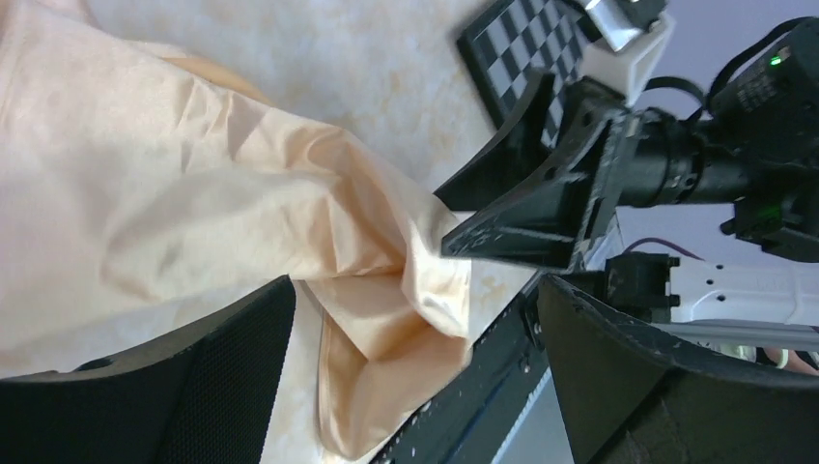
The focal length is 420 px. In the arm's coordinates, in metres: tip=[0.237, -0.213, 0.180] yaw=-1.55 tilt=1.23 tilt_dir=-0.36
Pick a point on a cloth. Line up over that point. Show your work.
Cloth: pixel (183, 192)
Spot straight below the gripper: (229, 297)
Gap right in the image: about -0.035 m
Gap up in the image: about 0.060 m
Image right, in the arm's axes = (cos(yaw), sin(yaw)) = (cos(-1.55), sin(-1.55)) = (0.021, -1.000)
Image up, in the arm's axes = (-sin(yaw), cos(yaw)) = (1.000, 0.021)
Move = gap right * image right + gap up * image up = -0.035 * (0.021, -1.000) + 0.060 * (1.000, 0.021) = (0.059, 0.036) m
New position = tip + move = (0.237, -0.213) + (0.059, 0.036) = (0.296, -0.177) m
Length of the move = sqrt(0.059^2 + 0.036^2) = 0.069 m
Already lined up (within 0.02 m)? 0.069 >= 0.02, so no
